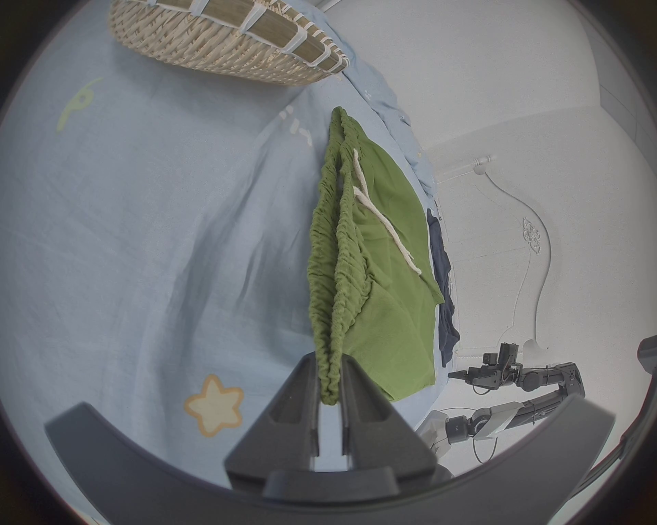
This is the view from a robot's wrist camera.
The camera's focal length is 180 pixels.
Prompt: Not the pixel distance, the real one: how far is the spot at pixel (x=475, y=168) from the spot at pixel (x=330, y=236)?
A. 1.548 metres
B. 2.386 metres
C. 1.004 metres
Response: A

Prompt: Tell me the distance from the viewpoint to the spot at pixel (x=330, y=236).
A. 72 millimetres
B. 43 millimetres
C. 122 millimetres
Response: C

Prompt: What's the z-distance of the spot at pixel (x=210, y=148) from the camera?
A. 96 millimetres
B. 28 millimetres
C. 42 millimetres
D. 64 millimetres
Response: A

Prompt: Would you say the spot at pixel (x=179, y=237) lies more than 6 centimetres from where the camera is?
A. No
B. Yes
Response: B

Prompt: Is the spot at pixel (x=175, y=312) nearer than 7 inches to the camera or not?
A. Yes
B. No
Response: A

